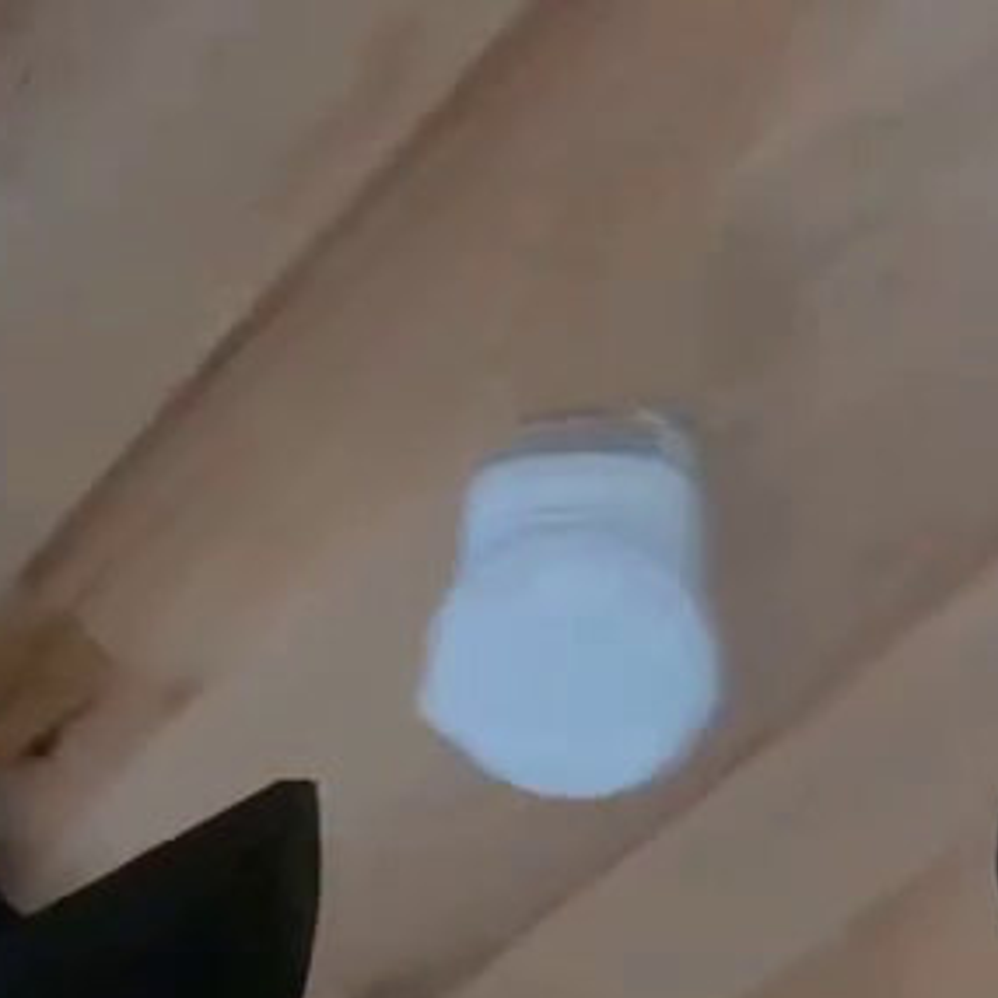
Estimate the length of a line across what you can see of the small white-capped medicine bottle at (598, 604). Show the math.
Real span ≈ 3.7 cm
Opposite edges: (439, 604), (712, 604)
Apparent span = 712 − 439 = 273 px
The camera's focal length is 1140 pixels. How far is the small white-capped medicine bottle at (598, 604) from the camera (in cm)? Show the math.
Distance from the camera = focal length × real span / apparent span = 1140 × 3.7 / 273 = 15.5 cm
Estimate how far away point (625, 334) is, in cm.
21.8
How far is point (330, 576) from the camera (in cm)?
23.9
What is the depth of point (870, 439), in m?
0.222
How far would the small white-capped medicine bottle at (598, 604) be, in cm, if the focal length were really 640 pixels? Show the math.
Distance from the camera = focal length × real span / apparent span = 640 × 3.7 / 273 = 8.7 cm
